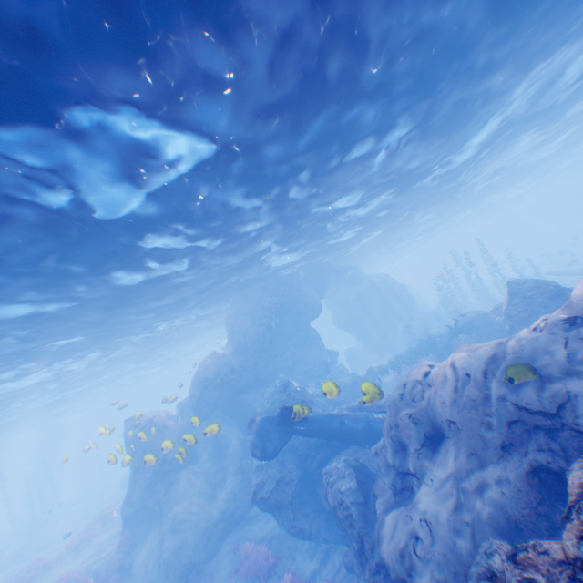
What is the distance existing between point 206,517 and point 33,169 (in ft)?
55.7

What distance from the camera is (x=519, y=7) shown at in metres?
8.97

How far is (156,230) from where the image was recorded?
11.4 metres

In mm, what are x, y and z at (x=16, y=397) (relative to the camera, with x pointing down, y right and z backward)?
(9272, -23996, -25469)

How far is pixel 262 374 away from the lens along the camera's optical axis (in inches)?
883

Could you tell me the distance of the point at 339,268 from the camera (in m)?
30.7

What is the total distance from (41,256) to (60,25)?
7.52 m

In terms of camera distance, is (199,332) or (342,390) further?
(199,332)

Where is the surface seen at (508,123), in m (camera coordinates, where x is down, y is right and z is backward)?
(-9.95, 12.87, -17.27)

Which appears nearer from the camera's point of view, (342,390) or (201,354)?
(342,390)

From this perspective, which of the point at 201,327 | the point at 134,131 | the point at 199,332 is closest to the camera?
the point at 134,131

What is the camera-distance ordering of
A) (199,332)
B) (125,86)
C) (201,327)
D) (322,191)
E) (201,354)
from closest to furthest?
(125,86), (322,191), (201,327), (199,332), (201,354)

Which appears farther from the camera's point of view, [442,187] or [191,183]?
[442,187]

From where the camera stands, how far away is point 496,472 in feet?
19.9

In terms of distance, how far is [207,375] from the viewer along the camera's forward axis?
1988 cm

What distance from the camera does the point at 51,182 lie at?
291 inches

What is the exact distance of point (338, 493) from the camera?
396 inches

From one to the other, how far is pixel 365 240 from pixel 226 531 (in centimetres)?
2480

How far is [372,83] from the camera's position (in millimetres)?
9164

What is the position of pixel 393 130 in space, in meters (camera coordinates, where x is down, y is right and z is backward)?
(-6.79, 4.29, -12.30)

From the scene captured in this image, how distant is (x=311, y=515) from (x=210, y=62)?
16.4 m

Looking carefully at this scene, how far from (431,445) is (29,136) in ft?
39.9

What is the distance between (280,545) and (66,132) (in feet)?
58.0
